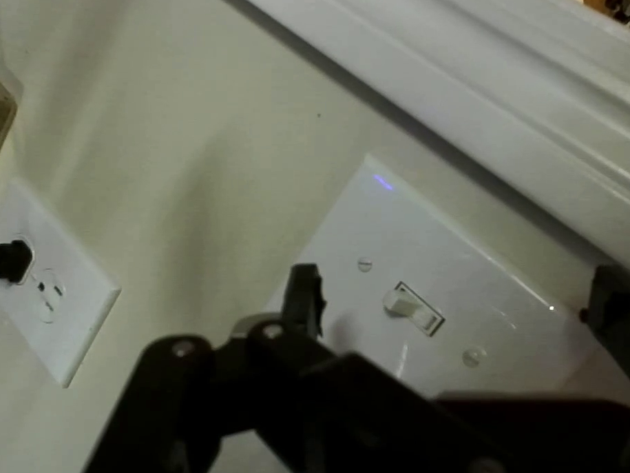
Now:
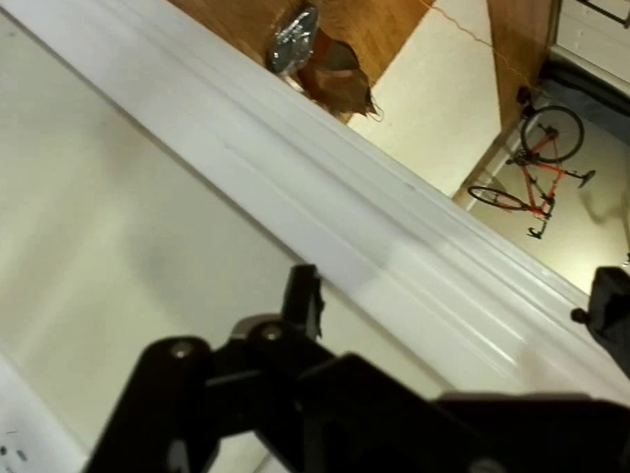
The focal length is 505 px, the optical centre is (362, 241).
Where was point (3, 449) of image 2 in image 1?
[41, 286]
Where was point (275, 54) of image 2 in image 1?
out of view
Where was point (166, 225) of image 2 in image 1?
[174, 44]
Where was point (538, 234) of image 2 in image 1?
hidden
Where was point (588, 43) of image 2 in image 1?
out of view
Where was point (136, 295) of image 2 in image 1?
[150, 122]
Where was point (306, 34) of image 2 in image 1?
out of view
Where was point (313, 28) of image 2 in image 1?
out of view
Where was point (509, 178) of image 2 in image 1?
hidden
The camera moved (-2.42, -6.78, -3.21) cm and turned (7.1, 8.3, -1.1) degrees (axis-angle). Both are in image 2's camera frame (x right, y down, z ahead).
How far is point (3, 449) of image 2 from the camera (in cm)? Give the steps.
Match in image 1: (41, 286)
Lens distortion: small
With the camera's turn undone = (41, 286) rotated by (-7.1, -8.3, 1.1) degrees = (-83, 351)
Shift in y = 351 - 449 = -98 px
Pixels from centre = 351 - 241 = 110 px
Depth = (focal length × move down - pixels from centre × move ahead) / shift = (505 × (-6.78) - 110 × (-3.21)) / (-98) = (-3423.9 - (-353.1)) / (-98) = -3070.8 / (-98) = 31.3 cm
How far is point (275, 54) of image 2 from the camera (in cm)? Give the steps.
Match in image 1: out of view, so can't triangulate
Estimated depth ≈ 200.1 cm
